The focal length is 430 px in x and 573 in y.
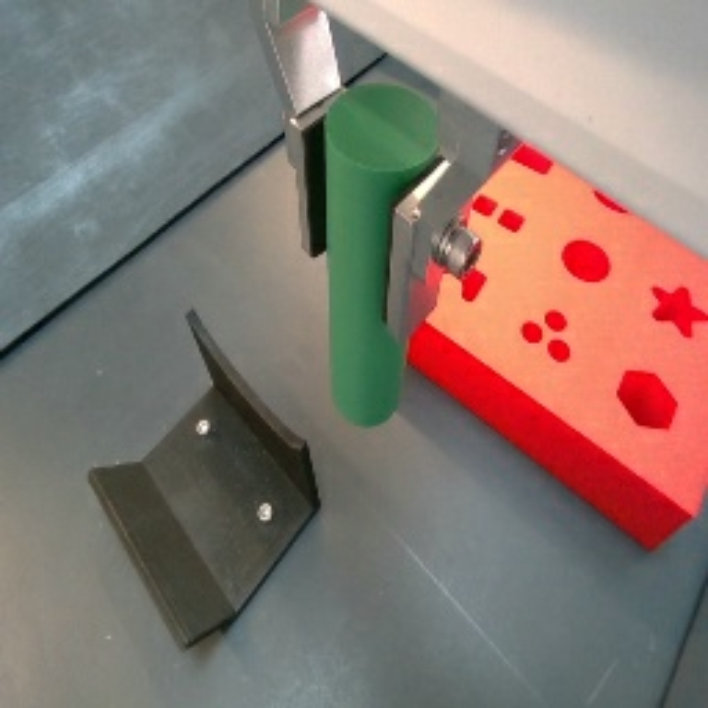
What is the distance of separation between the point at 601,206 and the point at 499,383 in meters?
0.168

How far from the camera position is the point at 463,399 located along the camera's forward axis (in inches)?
13.25

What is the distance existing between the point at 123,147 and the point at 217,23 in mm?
154

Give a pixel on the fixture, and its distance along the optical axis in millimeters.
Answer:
(208, 513), 306 millimeters

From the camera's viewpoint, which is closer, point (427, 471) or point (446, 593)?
point (446, 593)

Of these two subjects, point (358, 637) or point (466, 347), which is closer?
point (358, 637)

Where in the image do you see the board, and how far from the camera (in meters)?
(584, 336), 0.303 meters

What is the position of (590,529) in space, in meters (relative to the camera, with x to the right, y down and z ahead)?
(0.167, 0.090, 0.292)

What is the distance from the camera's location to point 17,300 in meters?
0.392

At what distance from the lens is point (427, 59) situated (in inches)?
3.09

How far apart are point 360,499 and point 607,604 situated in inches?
6.51

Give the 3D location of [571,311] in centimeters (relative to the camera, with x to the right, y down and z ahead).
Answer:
(16.4, -2.3, 31.3)

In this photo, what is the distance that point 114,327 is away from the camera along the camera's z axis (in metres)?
0.399

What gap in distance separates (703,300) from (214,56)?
0.492m

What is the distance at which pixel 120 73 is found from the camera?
1.428 feet

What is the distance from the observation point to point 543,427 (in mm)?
291

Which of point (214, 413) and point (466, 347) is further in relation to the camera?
point (214, 413)

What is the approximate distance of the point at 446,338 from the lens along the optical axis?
0.312 meters

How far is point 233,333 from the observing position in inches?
15.26
